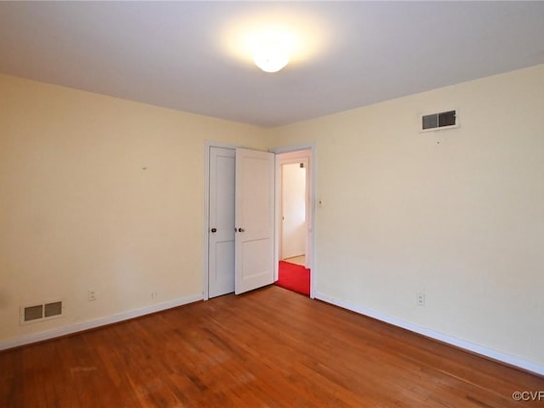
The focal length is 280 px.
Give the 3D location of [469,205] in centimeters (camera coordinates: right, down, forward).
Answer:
(181, 1, 264)

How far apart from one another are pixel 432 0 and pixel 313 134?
7.93 feet

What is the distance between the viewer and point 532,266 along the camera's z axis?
92.5 inches

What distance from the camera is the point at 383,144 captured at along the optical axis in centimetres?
323

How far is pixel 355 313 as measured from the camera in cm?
348

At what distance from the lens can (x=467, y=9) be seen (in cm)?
162

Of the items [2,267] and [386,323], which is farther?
[386,323]

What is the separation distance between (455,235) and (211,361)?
8.29ft

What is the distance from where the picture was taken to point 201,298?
3819 mm

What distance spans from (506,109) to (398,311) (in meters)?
2.19

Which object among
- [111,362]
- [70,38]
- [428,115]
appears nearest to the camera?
[70,38]

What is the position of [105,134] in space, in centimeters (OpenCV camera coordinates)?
(-181, -76, 300)

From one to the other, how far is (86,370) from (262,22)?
2903mm

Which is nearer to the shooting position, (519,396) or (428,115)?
(519,396)

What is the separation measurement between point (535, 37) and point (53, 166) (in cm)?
403

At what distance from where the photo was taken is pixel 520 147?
7.83 ft

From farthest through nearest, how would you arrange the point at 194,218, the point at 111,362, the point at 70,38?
the point at 194,218 → the point at 111,362 → the point at 70,38

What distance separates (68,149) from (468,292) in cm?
410

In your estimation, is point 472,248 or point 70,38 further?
point 472,248

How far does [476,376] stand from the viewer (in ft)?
7.45

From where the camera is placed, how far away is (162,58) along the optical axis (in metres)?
2.14

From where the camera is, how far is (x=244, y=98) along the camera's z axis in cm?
307

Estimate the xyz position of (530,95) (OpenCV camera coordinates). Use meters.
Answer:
(2.09, -0.88, 2.34)
